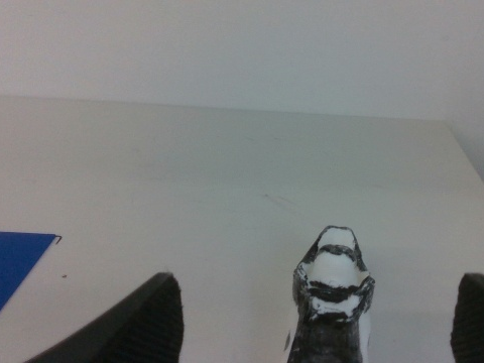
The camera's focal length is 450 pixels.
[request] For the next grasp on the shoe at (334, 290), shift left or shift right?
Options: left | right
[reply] right
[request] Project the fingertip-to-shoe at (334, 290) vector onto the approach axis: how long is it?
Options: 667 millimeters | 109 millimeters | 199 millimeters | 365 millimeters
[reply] 109 millimeters
